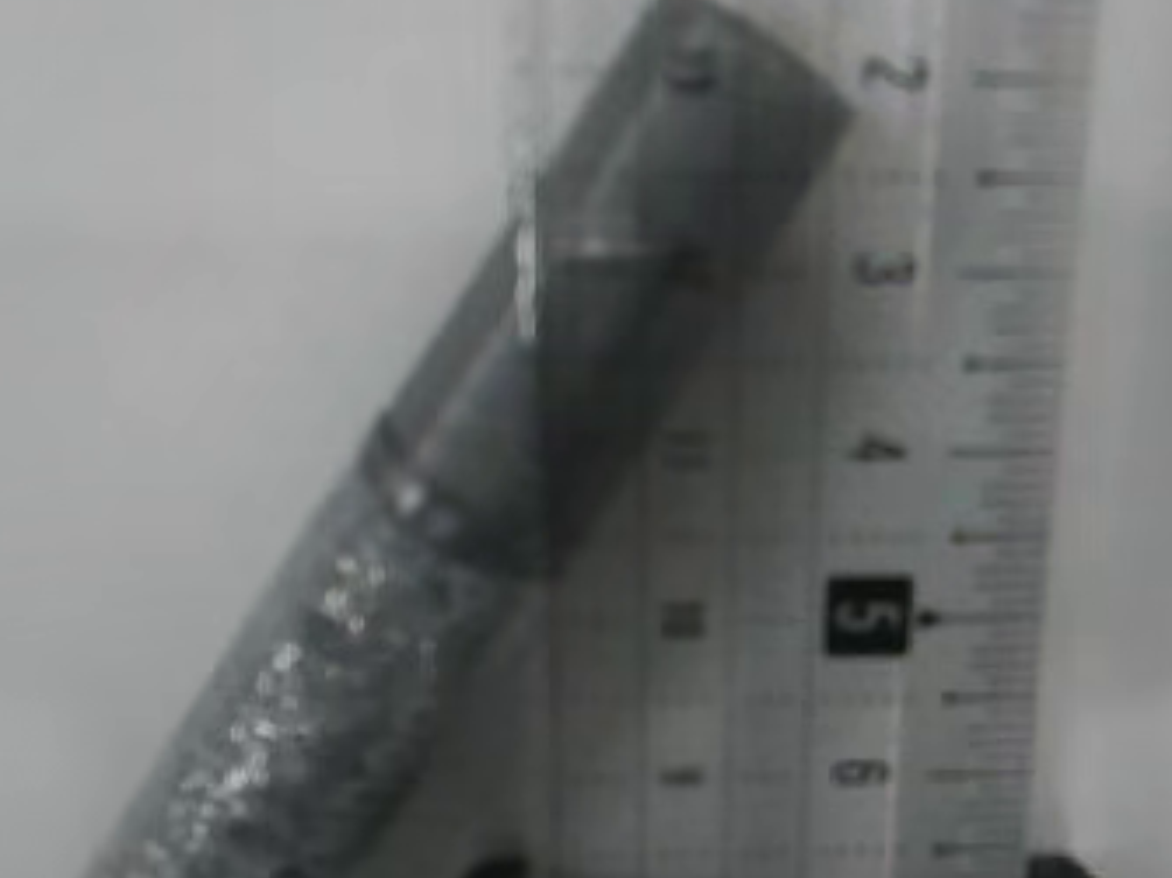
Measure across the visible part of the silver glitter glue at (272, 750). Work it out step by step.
True size ≈ 1.3 cm
Opposite edges: (196, 700), (383, 824)
Size in the image = √((383 − 196)² + (824 − 700)²) = 224 px
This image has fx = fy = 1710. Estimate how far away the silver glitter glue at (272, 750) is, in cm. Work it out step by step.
Distance from the camera = focal length × true size / size in the image = 1710 × 1.3 / 224 = 9.9 cm
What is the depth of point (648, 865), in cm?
10.3
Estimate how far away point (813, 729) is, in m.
0.101
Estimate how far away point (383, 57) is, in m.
0.099
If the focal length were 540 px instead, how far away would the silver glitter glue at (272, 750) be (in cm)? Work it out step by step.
Distance from the camera = focal length × true size / size in the image = 540 × 1.3 / 224 = 3.1 cm
